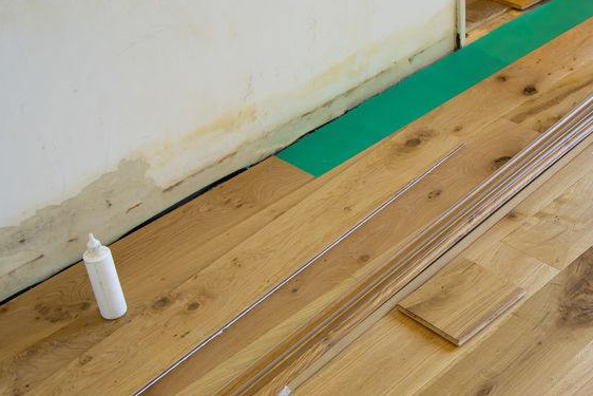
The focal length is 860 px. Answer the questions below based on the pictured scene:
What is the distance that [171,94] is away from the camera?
9.03 ft

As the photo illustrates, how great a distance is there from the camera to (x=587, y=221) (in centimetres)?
253

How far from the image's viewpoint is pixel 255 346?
228 centimetres

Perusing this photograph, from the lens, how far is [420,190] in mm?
2767

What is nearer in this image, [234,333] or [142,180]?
[234,333]

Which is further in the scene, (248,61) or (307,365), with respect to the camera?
(248,61)

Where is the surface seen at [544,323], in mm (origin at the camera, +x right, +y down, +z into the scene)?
(653, 330, 2189)

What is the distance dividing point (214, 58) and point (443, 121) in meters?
0.86

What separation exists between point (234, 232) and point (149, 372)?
0.60 metres

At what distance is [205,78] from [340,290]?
0.85 meters

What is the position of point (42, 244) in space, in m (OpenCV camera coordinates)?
(-0.74, 0.14, 2.64)

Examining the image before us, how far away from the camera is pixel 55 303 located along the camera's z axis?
2.56m

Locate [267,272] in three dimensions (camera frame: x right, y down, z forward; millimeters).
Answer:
(-81, 220, 2533)

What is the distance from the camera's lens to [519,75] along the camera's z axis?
3.34m

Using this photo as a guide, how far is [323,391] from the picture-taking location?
2111mm

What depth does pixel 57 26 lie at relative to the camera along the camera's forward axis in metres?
2.44

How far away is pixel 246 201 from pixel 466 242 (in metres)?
0.76

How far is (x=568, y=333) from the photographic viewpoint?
7.05ft

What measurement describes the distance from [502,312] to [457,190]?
1.95ft

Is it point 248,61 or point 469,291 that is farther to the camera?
point 248,61

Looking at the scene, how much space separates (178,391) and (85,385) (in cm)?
25
